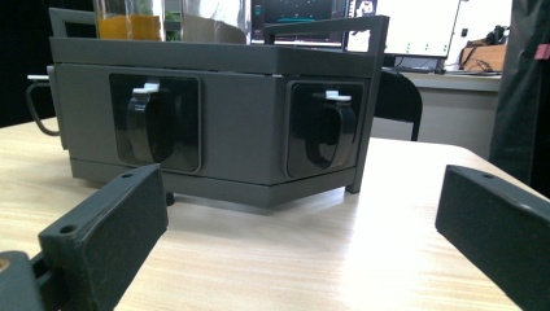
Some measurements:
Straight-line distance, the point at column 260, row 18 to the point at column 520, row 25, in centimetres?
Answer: 132.8 cm
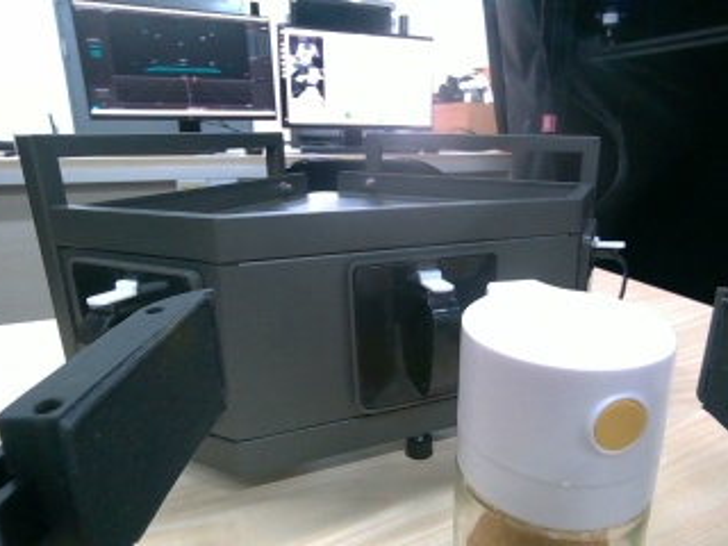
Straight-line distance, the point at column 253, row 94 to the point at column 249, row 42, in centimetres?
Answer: 17.4 cm
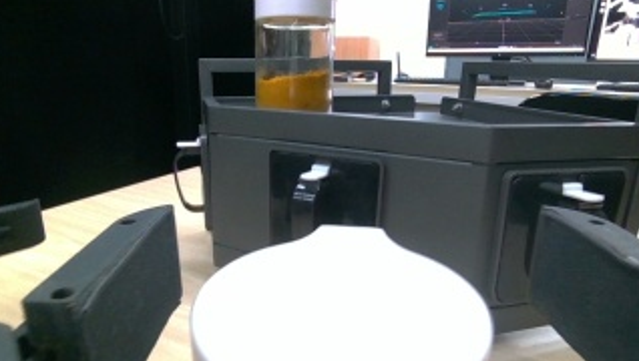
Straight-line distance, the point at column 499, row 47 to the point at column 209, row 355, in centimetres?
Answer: 193.9 cm
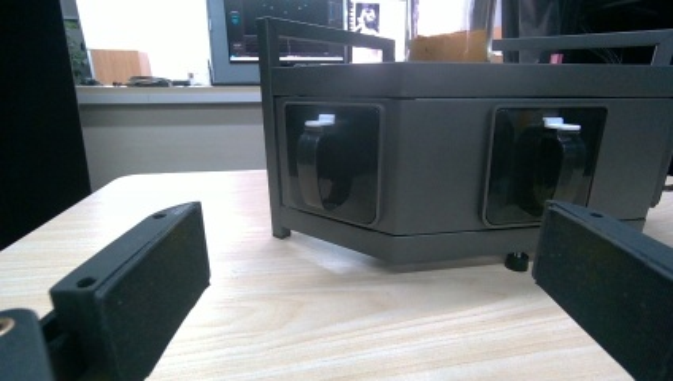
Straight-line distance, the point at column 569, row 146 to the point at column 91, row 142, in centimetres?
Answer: 171.5 cm
